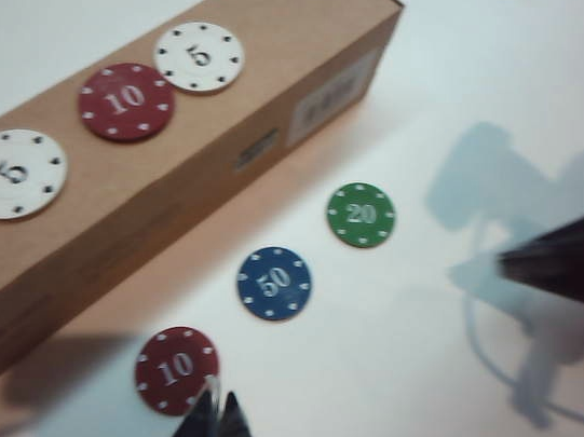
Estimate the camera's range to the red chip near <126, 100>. 20.2 centimeters
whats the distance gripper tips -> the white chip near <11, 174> 13.5 centimeters
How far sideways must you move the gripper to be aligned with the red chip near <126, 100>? Left by 4.9 centimeters
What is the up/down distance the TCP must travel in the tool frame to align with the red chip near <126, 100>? Up by 2.3 centimeters
